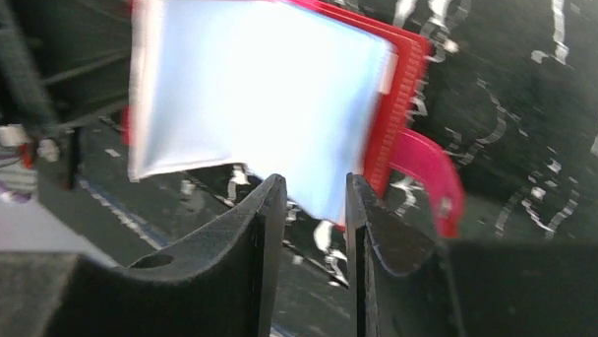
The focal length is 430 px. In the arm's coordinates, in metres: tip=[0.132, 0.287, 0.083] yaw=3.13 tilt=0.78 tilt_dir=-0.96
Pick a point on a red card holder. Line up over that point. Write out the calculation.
Red card holder: pixel (402, 152)
Spot straight below the gripper: (376, 143)
Gap right in the picture ≈ 0.011 m
Gap up in the picture ≈ -0.004 m
Picture right, in the arm's axes = (cos(yaw), sin(yaw)) = (cos(3.13), sin(3.13)) = (-1.000, 0.012)
Picture up, in the arm's axes = (-sin(yaw), cos(yaw)) = (-0.012, -1.000)
Move = gap right · picture right + gap up · picture up = 0.011 · (-1.000, 0.012) + (-0.004) · (-0.012, -1.000) = (-0.011, 0.004) m
Goal = tip + move = (0.132, 0.287) + (-0.011, 0.004) = (0.121, 0.291) m
Length of the move = √((-0.011)² + 0.004²) = 0.012 m
Lined up already (within 0.02 m)? 0.012 < 0.02, so yes
